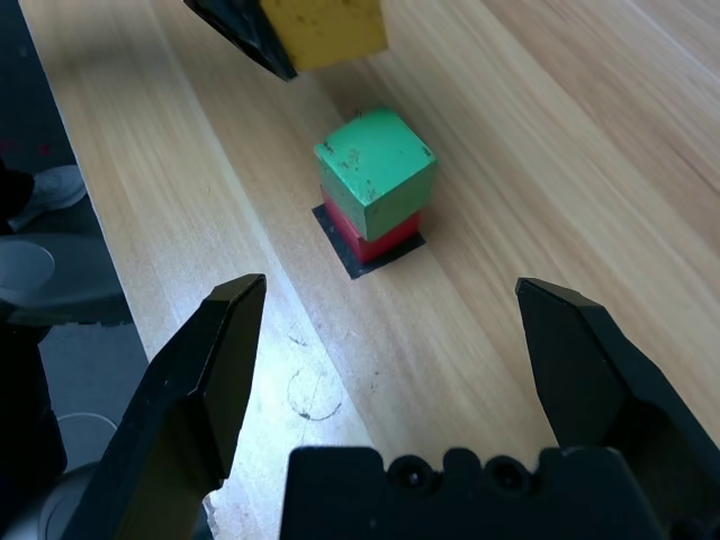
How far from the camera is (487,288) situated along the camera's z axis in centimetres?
24.8

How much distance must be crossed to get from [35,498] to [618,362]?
0.431m

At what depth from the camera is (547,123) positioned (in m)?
0.284

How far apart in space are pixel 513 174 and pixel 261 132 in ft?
0.545

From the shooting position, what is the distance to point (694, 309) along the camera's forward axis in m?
0.235

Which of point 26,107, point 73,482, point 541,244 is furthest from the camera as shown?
point 26,107

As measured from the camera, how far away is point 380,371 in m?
0.236

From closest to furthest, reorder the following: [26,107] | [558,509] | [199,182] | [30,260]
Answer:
[558,509] < [199,182] < [30,260] < [26,107]

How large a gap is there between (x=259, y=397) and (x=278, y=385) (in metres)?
0.012

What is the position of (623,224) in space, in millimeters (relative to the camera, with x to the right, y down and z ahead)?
(158, -26, 255)

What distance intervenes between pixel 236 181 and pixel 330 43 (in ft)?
0.479

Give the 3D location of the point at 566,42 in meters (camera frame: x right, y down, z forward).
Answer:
(0.150, -0.159, 0.307)

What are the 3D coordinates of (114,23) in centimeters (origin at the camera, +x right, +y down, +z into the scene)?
(-18.7, -19.4, 34.5)

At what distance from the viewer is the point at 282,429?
22.9 centimetres

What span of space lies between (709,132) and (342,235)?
0.781ft

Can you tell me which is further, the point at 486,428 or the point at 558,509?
the point at 486,428

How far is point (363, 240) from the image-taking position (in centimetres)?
23.1

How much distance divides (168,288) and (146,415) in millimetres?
203

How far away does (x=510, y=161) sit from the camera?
27.6cm

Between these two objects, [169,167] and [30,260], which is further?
[30,260]

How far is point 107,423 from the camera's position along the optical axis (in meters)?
0.953

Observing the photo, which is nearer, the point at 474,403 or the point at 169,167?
the point at 474,403

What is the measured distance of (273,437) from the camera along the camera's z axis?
0.748 ft
